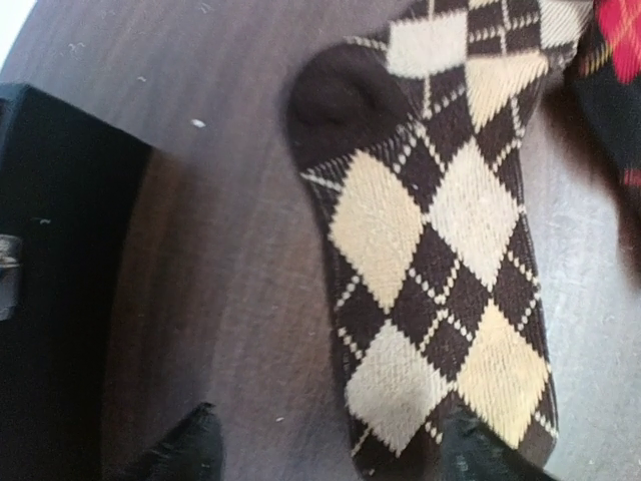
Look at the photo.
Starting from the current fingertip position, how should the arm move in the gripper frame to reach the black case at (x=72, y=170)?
left: 98 millimetres, then up: 73 millimetres, then forward: 39 millimetres
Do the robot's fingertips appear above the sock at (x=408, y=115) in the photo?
no
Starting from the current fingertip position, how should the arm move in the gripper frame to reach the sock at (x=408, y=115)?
right: 26 millimetres, then up: 84 millimetres, then forward: 58 millimetres
